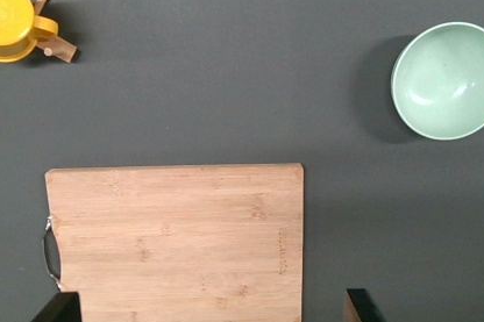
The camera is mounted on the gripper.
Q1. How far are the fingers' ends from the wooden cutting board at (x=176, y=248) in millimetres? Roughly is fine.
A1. 449 mm

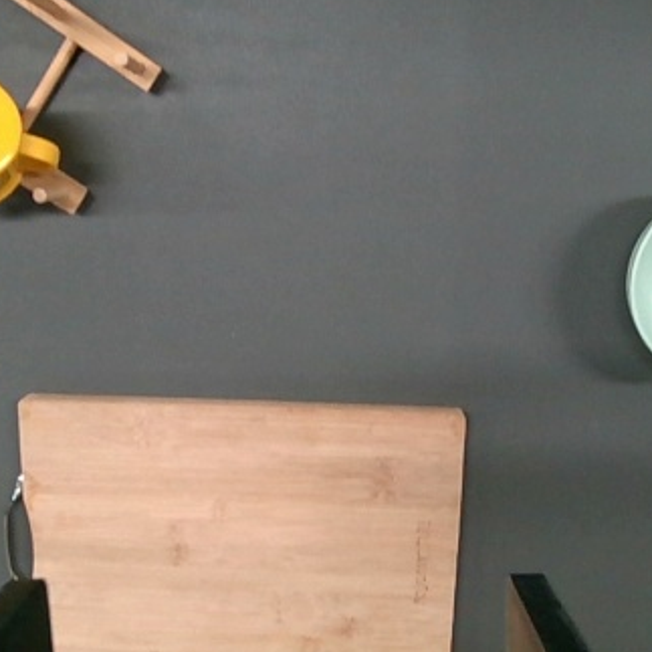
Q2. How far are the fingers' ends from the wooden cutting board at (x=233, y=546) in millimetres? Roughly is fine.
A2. 447 mm

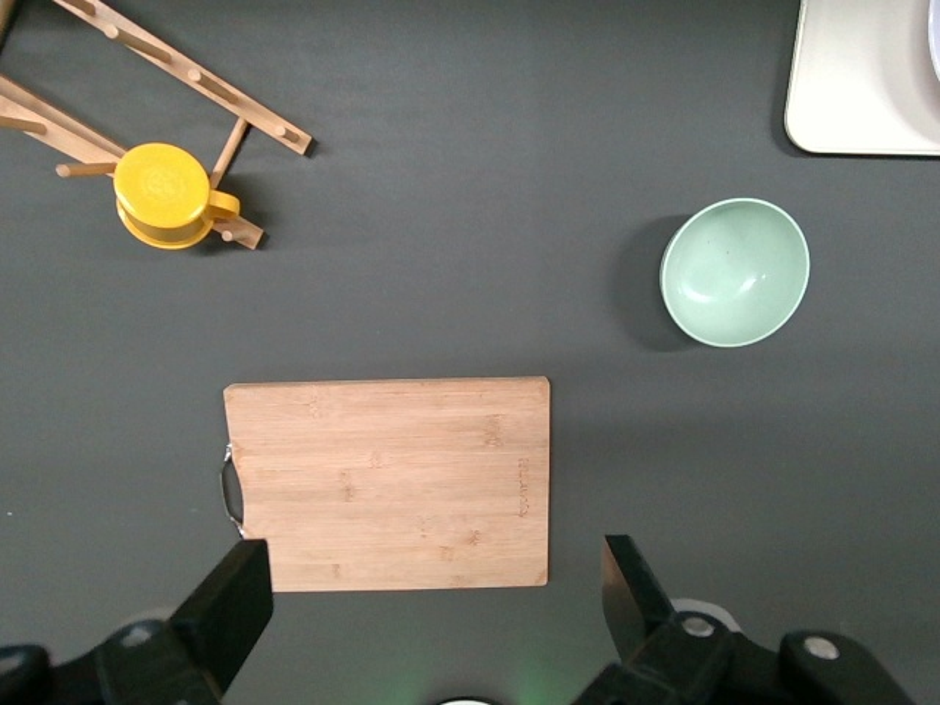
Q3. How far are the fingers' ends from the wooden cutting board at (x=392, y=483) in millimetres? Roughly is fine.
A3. 448 mm

